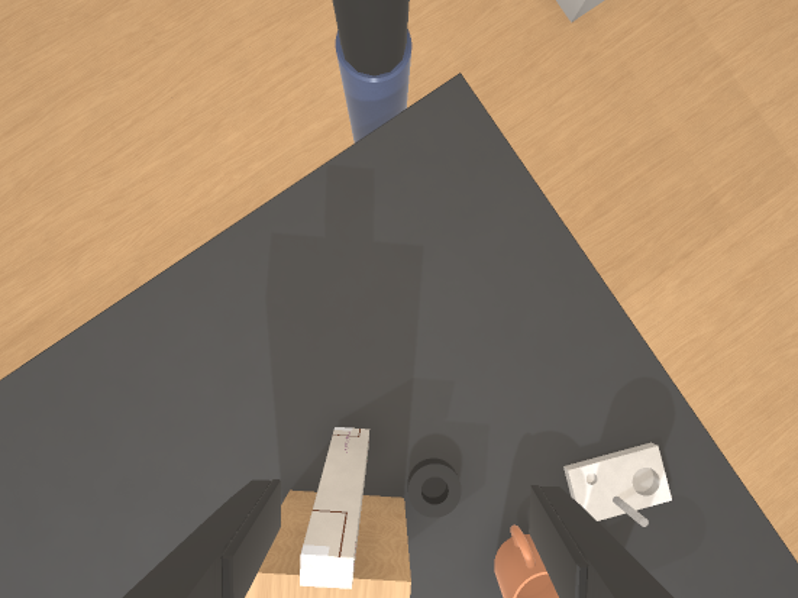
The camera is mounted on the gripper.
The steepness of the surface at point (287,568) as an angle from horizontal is 88 deg.
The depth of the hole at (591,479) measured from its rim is 0.006 m.
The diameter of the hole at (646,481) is 0.033 m.
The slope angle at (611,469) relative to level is 0 deg.
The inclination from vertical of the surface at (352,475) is 18 deg.
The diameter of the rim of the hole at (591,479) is 0.014 m.
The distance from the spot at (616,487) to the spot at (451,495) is 0.197 m.
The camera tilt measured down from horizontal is 87 deg.
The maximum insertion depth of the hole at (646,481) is 0.012 m.
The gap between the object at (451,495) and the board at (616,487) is 0.129 m.
